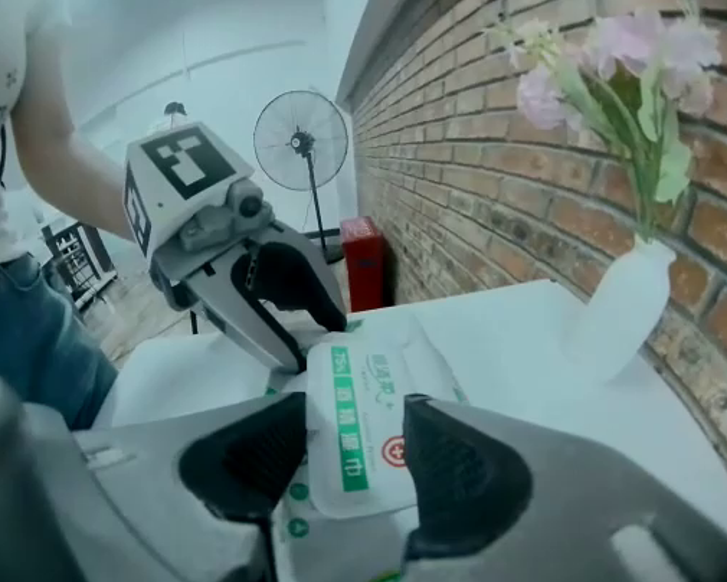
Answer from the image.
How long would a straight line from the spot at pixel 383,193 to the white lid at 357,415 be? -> 1.237 metres
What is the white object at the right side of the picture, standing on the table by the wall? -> A white vase with flowers
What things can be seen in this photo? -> A pack of wipes, two grippers, a white table, a vase of flowers, a standing fan, a red box, a brick wall and part of a person.
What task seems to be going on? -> Handling a pack of wipes with two grippers
